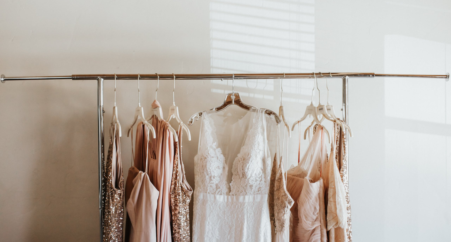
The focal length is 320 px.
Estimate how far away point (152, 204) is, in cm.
138.8
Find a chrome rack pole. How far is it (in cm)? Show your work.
Pixel: (101, 147)
Endpoints: (99, 77), (101, 241)
Size in pixels = sqrt((101 - 99)^2 + (241 - 77)^2) = 164 px
True size ≈ 76.1 cm
Depth = focal length * true size / size in pixels = 320 * 76.1 / 164 = 148.5 cm
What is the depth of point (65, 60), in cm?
177.8
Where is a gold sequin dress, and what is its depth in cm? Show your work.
Pixel: (344, 172)
Endpoints: (336, 123), (351, 241)
Size in pixels = sqrt((351 - 336)^2 + (241 - 123)^2) = 119 px
True size ≈ 54.9 cm
Depth = focal length * true size / size in pixels = 320 * 54.9 / 119 = 147.6 cm
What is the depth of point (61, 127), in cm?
178.5
